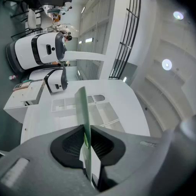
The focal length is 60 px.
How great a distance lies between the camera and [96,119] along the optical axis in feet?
3.92

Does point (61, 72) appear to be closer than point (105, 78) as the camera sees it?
Yes

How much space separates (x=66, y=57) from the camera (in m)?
1.35

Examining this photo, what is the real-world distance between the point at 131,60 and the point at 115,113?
3.40 metres

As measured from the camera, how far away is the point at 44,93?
0.66 m

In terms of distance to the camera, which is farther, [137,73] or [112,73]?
[137,73]

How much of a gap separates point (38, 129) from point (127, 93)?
105.30 inches

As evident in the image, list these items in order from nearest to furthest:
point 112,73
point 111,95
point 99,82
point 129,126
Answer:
point 129,126
point 111,95
point 99,82
point 112,73

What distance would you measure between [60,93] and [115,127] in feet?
5.49

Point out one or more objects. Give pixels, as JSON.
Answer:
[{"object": "board", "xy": [82, 111]}]

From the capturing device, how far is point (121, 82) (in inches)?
116.52

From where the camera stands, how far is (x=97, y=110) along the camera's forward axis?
1.12 meters

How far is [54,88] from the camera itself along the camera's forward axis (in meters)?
1.20

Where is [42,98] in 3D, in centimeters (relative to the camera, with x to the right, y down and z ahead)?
(-74.6, 1.4, 56.7)

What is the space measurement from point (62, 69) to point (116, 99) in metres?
1.76

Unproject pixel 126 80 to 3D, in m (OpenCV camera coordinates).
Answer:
(2.034, -1.196, 3.831)

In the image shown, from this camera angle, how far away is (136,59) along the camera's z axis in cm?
285.7

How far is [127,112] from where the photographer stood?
5.044ft
